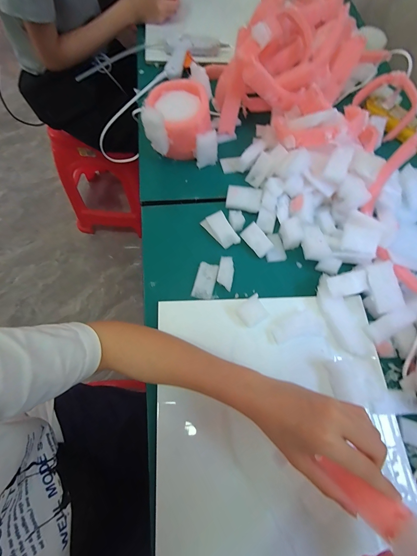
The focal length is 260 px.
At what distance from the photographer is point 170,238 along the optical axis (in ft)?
1.404

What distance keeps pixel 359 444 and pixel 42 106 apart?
980 mm

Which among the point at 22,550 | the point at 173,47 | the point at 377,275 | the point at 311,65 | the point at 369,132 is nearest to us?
the point at 22,550

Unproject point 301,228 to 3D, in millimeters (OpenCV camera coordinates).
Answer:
(139, -74, 400)

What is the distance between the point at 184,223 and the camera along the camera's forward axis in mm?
436

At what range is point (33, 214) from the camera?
1288 millimetres

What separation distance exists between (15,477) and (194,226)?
0.367 meters

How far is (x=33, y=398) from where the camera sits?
24.8 cm

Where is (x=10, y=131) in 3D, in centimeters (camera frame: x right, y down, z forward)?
(-108.7, -80.1, 144.8)

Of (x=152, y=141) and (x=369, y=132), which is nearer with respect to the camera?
(x=152, y=141)

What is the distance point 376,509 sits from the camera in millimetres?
205

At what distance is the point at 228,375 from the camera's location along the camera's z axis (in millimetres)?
265

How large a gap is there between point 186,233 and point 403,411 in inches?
14.95

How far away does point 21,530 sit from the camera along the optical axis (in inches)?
9.55

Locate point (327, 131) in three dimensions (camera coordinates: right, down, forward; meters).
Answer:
(0.176, -0.218, 0.399)

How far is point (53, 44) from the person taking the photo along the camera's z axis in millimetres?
617

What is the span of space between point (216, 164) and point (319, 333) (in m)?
0.331

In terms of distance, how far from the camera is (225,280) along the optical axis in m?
0.385

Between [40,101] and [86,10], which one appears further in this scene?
[40,101]

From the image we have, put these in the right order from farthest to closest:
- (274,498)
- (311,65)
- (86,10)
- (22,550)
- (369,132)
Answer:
(86,10) > (369,132) > (311,65) > (274,498) > (22,550)

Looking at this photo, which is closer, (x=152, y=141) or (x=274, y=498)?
(x=274, y=498)

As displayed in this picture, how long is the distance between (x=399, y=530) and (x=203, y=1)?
1049 mm

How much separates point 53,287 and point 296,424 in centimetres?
119.8
